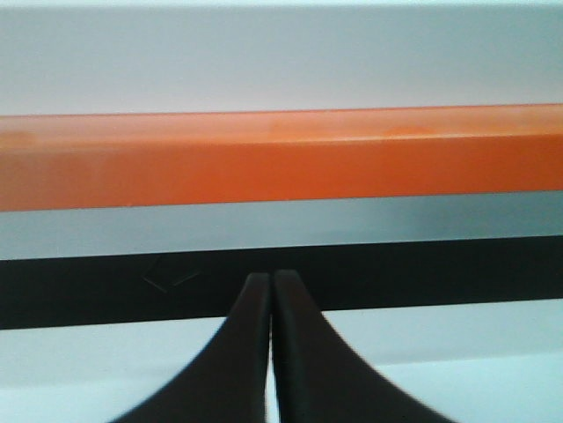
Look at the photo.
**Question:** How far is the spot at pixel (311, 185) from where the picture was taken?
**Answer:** Around 0.143 metres.

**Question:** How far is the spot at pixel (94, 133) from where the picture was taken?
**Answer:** Around 0.138 metres.

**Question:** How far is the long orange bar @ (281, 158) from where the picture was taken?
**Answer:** Around 0.138 metres.

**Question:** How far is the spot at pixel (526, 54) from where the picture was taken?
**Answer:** Around 0.152 metres.

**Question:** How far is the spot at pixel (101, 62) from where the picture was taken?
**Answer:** Around 0.143 metres.

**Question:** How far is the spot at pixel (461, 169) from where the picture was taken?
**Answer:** Around 0.140 metres.

